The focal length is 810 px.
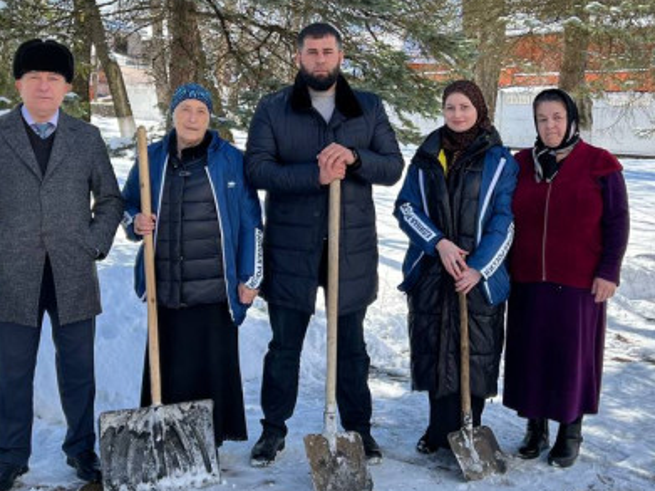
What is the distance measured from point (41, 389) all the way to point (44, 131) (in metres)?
1.72

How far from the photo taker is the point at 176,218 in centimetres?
377

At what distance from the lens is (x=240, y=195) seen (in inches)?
151

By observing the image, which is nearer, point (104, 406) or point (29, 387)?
point (29, 387)

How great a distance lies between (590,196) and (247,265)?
5.51ft

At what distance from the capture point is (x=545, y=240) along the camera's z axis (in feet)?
13.3

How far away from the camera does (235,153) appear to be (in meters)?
3.91

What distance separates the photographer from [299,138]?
3896mm

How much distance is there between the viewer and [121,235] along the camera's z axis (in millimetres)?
8469

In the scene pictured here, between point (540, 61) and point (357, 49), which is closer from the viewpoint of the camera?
point (357, 49)

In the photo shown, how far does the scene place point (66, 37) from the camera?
291 inches

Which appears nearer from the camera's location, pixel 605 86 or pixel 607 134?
pixel 605 86

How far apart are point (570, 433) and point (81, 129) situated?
278cm

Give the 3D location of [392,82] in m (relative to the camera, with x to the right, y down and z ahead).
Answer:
(0.54, -1.36, 6.76)

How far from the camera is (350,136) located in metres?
3.90

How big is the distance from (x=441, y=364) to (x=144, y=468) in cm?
148

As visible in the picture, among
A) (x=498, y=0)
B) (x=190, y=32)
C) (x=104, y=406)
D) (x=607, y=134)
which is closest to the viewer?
(x=104, y=406)

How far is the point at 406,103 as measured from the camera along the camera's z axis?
6735mm

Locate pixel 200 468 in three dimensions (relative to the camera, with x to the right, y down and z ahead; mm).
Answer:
(-573, 994, 3664)

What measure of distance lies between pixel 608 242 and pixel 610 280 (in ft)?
0.61

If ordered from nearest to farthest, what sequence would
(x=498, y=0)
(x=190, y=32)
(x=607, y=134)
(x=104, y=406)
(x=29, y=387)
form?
(x=29, y=387) → (x=104, y=406) → (x=190, y=32) → (x=498, y=0) → (x=607, y=134)

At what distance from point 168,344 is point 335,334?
82 centimetres

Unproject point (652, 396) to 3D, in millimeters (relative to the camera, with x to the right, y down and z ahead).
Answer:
(2058, 952, 5378)
